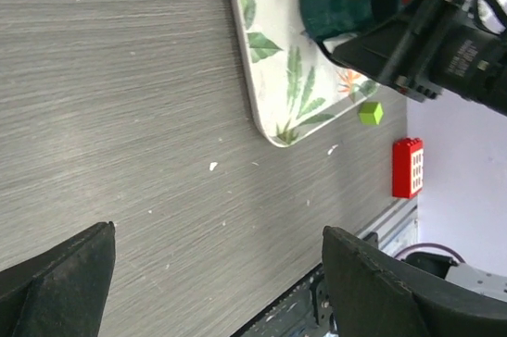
Please find the distance between the tray at 304,91 and the gripper's fingertips. I need it in cm. 37.1
how far ahead of the gripper tips is the dark green mug at 337,16 along its axis
I need it in cm. 32.8
right of the claw: the dark green mug at 337,16? Reply YES or NO. YES
